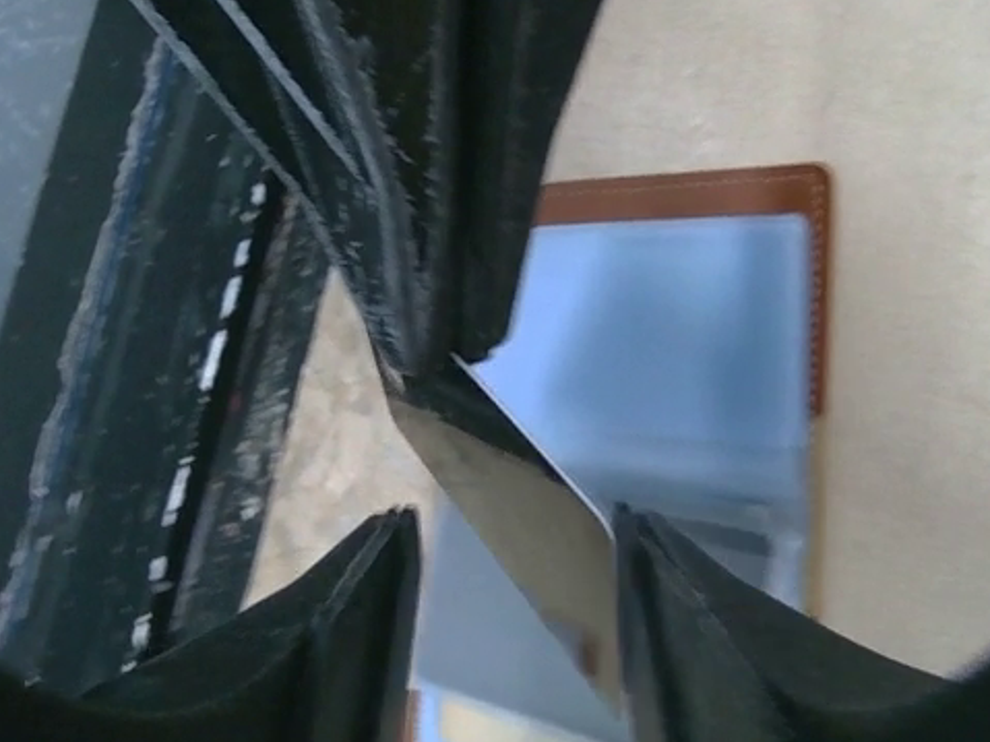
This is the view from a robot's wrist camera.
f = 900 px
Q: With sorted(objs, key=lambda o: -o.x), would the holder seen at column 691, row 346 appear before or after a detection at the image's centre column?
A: before
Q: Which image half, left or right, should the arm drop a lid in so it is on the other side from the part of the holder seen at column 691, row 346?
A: left
